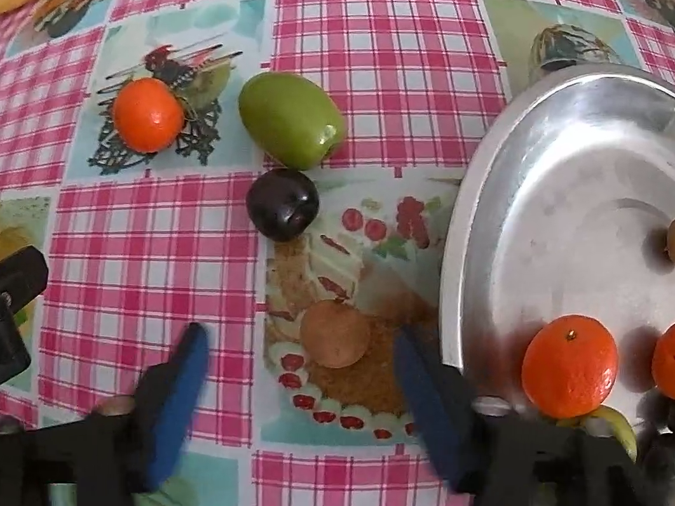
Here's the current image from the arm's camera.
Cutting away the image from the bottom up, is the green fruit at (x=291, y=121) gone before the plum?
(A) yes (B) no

B

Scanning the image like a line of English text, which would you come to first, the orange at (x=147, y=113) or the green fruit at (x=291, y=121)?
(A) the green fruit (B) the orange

B

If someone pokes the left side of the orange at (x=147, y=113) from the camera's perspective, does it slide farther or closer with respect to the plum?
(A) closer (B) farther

A

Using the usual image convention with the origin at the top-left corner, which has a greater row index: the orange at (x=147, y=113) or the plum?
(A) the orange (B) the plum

B

